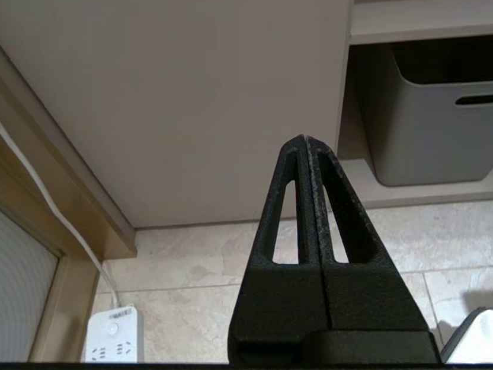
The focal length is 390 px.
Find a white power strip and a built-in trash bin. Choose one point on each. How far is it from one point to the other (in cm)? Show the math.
White power strip: at (115, 325), depth ≈ 68.9 cm
Built-in trash bin: at (454, 92), depth ≈ 58.7 cm
Offset across the image ≈ 68.6 cm
Depth offset = 68.9 − 58.7 = 10.2 cm
Distance = √(offset across the image² + depth offset²) = √(68.6² + 10.2²) = 69.4 cm
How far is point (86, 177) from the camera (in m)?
0.628
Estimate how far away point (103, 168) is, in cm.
63.8
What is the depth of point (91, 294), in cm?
74.7
